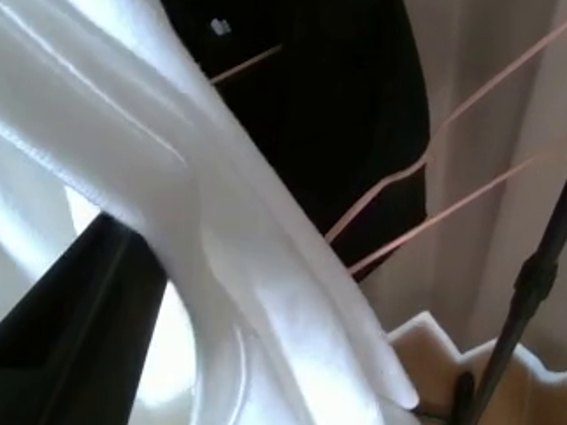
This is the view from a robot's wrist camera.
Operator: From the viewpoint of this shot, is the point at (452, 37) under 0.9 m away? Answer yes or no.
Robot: Yes.
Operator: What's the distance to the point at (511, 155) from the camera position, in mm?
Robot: Close to 717 mm.
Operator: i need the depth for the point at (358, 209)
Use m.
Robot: The depth is 0.624 m.
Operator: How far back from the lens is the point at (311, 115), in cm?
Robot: Approximately 49.3 cm.
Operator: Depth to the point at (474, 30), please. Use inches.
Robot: Somewhere near 24.7 in.
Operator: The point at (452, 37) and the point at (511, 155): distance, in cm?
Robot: Close to 17.6 cm.
